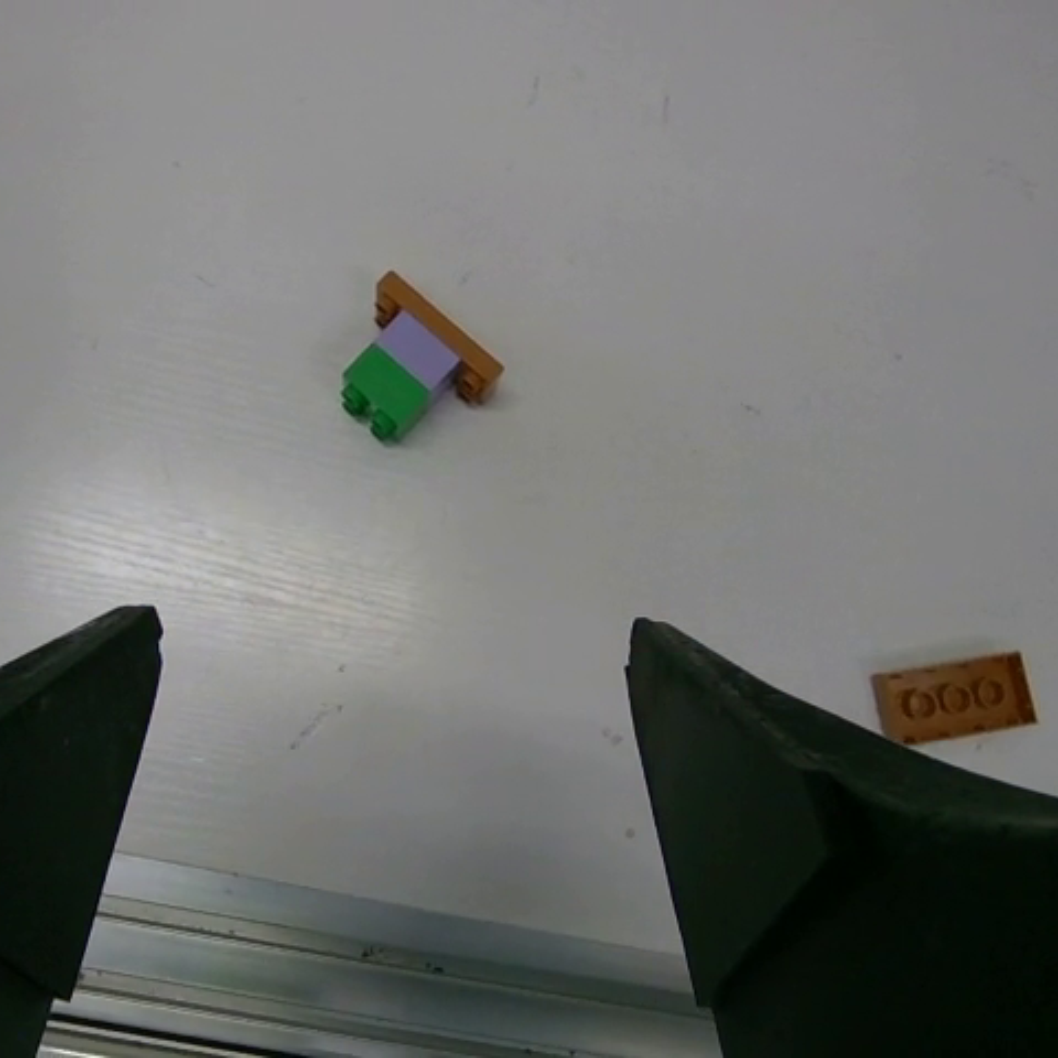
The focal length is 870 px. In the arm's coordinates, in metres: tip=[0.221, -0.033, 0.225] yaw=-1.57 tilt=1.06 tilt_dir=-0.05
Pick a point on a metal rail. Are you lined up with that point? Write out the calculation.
Metal rail: at (382, 959)
Going straight down, the gripper lands at: (367, 666)
Error right in the picture ≈ 0.008 m
Error up in the picture ≈ -0.119 m
Picture right, in the arm's axes = (cos(yaw), sin(yaw)) = (cos(-1.57), sin(-1.57)) = (0.001, -1.000)
Picture up, in the arm's axes = (-sin(yaw), cos(yaw)) = (1.000, 0.001)
Move = error right * picture right + error up * picture up = 0.008 * (0.001, -1.000) + (-0.119) * (1.000, 0.001) = (-0.119, -0.008) m
Goal = tip + move = (0.221, -0.033) + (-0.119, -0.008) = (0.102, -0.041) m
Distance to move = sqrt((-0.119)^2 + (-0.008)^2) = 0.119 m
Lined up (within 0.02 m)? 0.119 >= 0.02, so no
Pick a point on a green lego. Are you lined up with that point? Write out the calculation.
Green lego: at (391, 389)
Going straight down, the gripper lands at: (367, 666)
Error right in the picture ≈ 0.007 m
Error up in the picture ≈ 0.109 m
Picture right, in the arm's axes = (cos(yaw), sin(yaw)) = (cos(-1.57), sin(-1.57)) = (0.001, -1.000)
Picture up, in the arm's axes = (-sin(yaw), cos(yaw)) = (1.000, 0.001)
Move = error right * picture right + error up * picture up = 0.007 * (0.001, -1.000) + 0.109 * (1.000, 0.001) = (0.109, -0.007) m
Goal = tip + move = (0.221, -0.033) + (0.109, -0.007) = (0.330, -0.040) m
Distance to move = sqrt(0.109^2 + (-0.007)^2) = 0.109 m
Lined up (within 0.02 m)? 0.109 >= 0.02, so no
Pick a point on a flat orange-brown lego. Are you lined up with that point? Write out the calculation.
Flat orange-brown lego: at (953, 697)
Going straight down, the gripper lands at: (367, 666)
Error right in the picture ≈ 0.254 m
Error up in the picture ≈ -0.013 m
Picture right, in the arm's axes = (cos(yaw), sin(yaw)) = (cos(-1.57), sin(-1.57)) = (0.001, -1.000)
Picture up, in the arm's axes = (-sin(yaw), cos(yaw)) = (1.000, 0.001)
Move = error right * picture right + error up * picture up = 0.254 * (0.001, -1.000) + (-0.013) * (1.000, 0.001) = (-0.013, -0.254) m
Goal = tip + move = (0.221, -0.033) + (-0.013, -0.254) = (0.208, -0.287) m
Distance to move = sqrt((-0.013)^2 + (-0.254)^2) = 0.254 m
Lined up (within 0.02 m)? 0.254 >= 0.02, so no
